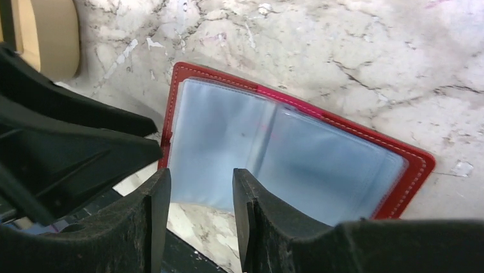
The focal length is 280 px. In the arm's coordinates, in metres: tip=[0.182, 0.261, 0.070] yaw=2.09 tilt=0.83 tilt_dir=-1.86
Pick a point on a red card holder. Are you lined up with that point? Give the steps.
Red card holder: at (419, 158)
Where the gripper would land if it went straight down: (244, 150)
Error right in the picture ~ 0.093 m
Error up in the picture ~ 0.013 m (measured parallel to the ground, though from here the point appears below the landing spot)
Picture right, in the arm's axes = (cos(yaw), sin(yaw)) = (cos(2.09), sin(2.09)) = (-0.496, 0.868)
Picture up, in the arm's axes = (-sin(yaw), cos(yaw)) = (-0.868, -0.496)
Move = error right * picture right + error up * picture up = 0.093 * (-0.496, 0.868) + 0.013 * (-0.868, -0.496) = (-0.057, 0.074) m
Goal = tip + move = (0.182, 0.261) + (-0.057, 0.074) = (0.125, 0.335) m
Length of the move = sqrt((-0.057)**2 + 0.074**2) = 0.093 m
Lined up (within 0.02 m)? 0.093 >= 0.02, so no
